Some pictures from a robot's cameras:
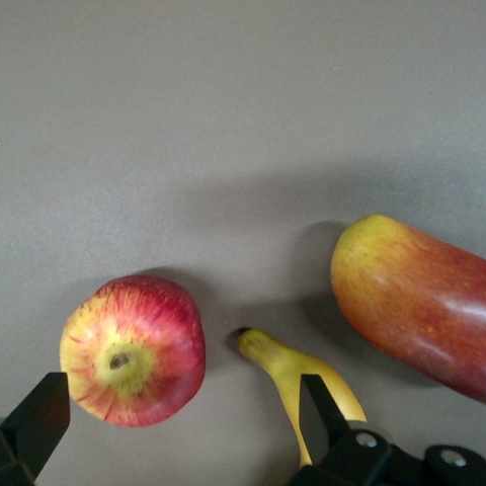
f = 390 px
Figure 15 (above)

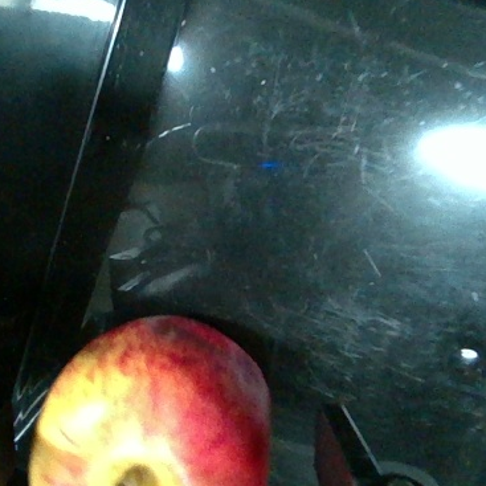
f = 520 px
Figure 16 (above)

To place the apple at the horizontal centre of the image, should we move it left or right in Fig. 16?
right
